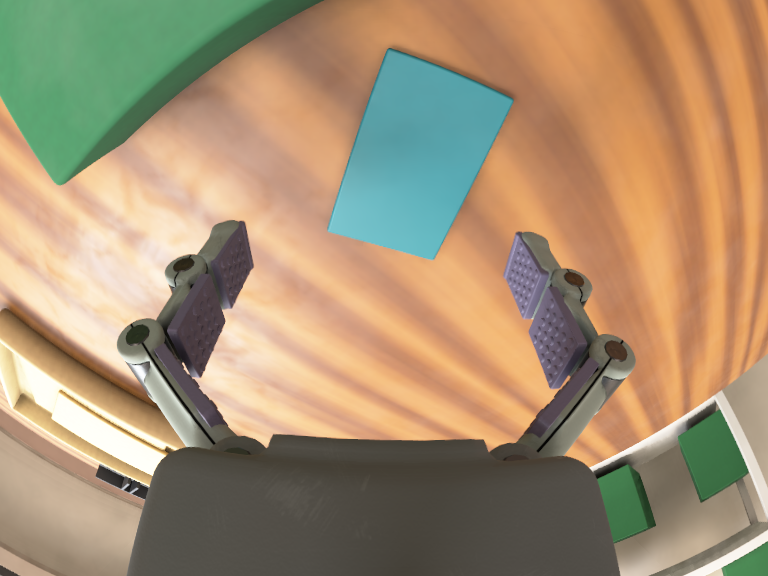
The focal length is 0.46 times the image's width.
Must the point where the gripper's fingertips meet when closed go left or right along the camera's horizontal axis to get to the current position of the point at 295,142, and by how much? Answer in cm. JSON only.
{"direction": "left", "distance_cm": 3.9}

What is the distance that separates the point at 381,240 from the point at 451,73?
90 millimetres

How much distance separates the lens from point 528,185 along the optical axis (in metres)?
0.165

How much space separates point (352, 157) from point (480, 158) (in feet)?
0.194

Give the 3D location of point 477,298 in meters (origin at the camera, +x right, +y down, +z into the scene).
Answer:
(0.058, 0.006, 0.214)

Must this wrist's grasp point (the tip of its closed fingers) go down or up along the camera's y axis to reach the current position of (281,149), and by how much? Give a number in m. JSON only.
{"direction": "up", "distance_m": 0.048}

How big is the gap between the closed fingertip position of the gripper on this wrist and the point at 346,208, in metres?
0.041

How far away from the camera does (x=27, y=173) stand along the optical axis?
5.41 inches

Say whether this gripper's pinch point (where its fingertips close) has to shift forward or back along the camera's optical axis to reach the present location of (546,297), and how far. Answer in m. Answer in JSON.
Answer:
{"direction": "back", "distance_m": 0.031}

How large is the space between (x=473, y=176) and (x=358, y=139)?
5.7 cm

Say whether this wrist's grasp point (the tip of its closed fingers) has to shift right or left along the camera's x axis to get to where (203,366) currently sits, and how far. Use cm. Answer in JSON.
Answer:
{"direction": "left", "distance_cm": 5.5}

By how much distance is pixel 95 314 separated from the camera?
218 mm

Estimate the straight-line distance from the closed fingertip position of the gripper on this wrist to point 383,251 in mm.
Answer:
51

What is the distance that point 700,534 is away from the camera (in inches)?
29.71

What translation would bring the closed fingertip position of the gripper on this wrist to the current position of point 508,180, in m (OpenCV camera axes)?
(0.063, -0.037, 0.025)

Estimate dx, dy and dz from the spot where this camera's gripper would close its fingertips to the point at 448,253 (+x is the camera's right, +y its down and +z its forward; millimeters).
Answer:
(37, -2, 53)

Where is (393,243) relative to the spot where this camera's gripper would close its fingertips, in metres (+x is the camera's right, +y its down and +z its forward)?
(0.006, -0.007, 0.045)

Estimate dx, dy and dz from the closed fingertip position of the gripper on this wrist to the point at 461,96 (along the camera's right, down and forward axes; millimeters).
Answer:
(35, -66, -4)

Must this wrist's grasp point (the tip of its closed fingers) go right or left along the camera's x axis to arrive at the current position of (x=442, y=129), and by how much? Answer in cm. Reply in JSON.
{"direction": "right", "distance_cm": 2.7}

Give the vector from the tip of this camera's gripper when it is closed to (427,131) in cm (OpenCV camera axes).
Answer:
(2.1, -5.2, 0.6)
